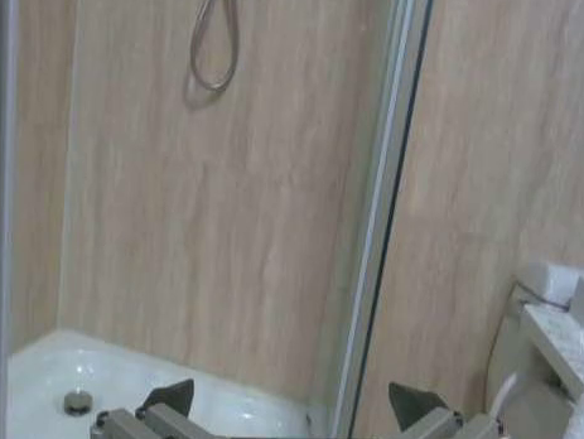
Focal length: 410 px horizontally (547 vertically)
Q: What's the camera's distance to the point at [356, 143]?
A: About 102.7cm from the camera.
Q: Checking: how far is the point at [452, 269] from the point at [293, 68]?
A: My estimate is 58.2cm.
Q: What's the distance from my viewpoint to the point at [71, 225]?
A: That's 115.9cm.
Q: Give me the depth of the point at [519, 125].
A: It's roughly 108.6cm from the lens.
